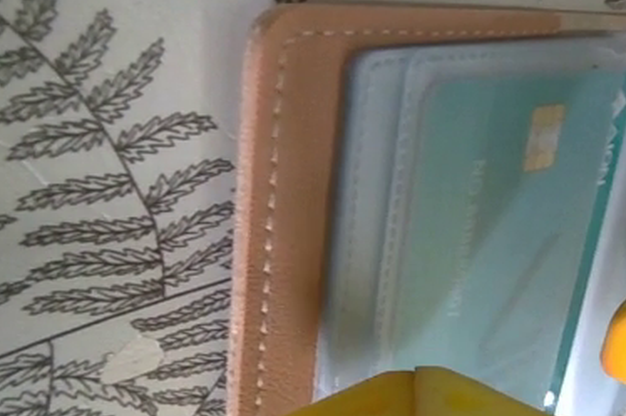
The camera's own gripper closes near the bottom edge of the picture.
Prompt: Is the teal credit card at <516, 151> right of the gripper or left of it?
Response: right

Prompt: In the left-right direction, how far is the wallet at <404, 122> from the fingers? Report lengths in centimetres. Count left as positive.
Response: 0.2

